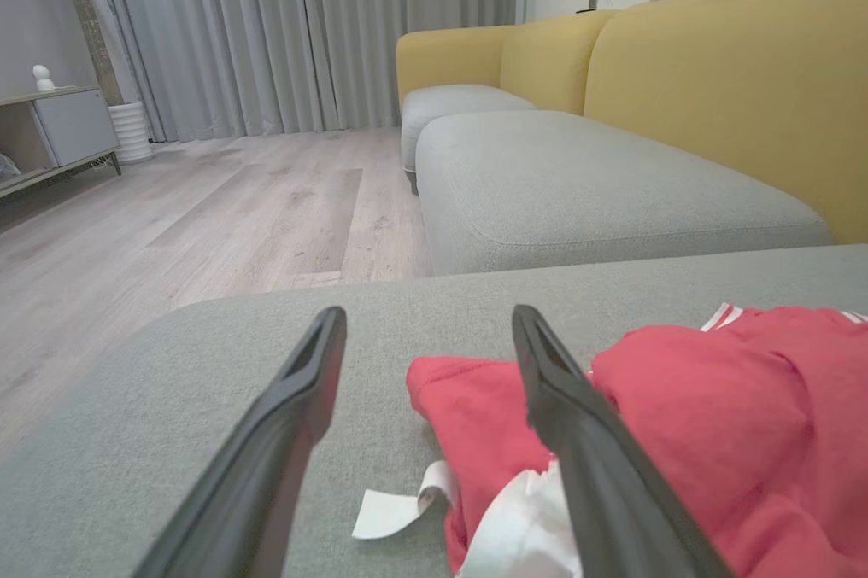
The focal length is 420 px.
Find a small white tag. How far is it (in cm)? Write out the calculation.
Position in the image: (385, 514)
Endpoints: (355, 521), (455, 482)
Size in the image = sqrt((455 - 355)^2 + (521 - 482)^2) = 107 px
Actual size ≈ 5.2 cm
Depth = focal length * actual size / size in the image = 420 * 5.2 / 107 = 20.4 cm
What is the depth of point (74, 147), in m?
2.08
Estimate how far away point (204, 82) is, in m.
3.21
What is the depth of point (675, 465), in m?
0.15
